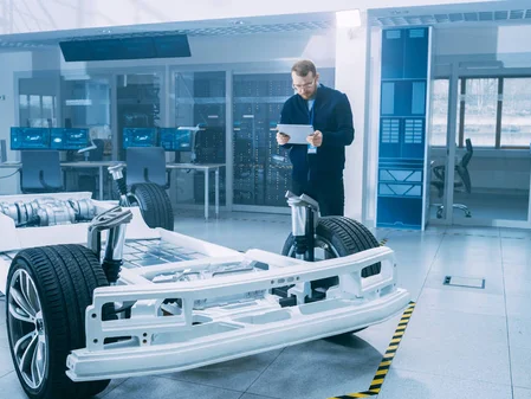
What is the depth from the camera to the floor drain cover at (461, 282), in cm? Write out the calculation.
Opposite edges: (443, 280), (485, 284)
True span parallel to the image plane: about 35.0 cm
Apparent span = sqrt((485 - 443)^2 + (284 - 280)^2) = 42 px
Focal length: about 670 px
Depth = focal length * true span / apparent span = 670 * 35.0 / 42 = 558.3 cm
